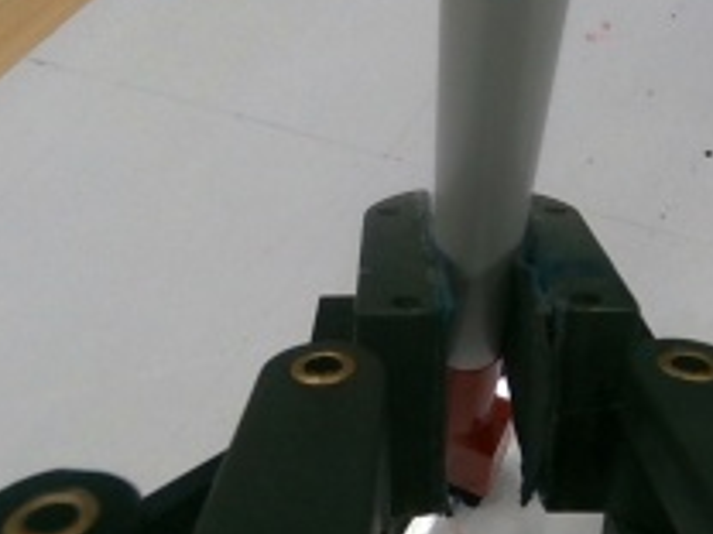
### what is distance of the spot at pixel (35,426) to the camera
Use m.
0.174 meters.

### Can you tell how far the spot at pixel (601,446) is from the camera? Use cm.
7.8 centimeters.

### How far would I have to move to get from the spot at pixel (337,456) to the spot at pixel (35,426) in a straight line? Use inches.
5.3 inches.

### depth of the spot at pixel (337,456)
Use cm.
6.0 centimeters.

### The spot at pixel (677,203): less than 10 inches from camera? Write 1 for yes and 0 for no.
1

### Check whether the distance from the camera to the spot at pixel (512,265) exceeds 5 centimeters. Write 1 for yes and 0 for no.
1

